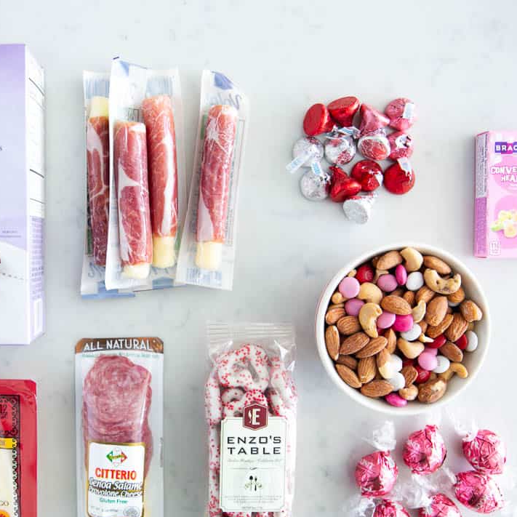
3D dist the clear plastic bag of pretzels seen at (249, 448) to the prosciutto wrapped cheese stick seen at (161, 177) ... 17.2 centimeters
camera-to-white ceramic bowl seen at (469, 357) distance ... 36.7 centimeters
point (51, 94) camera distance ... 39.6 centimeters
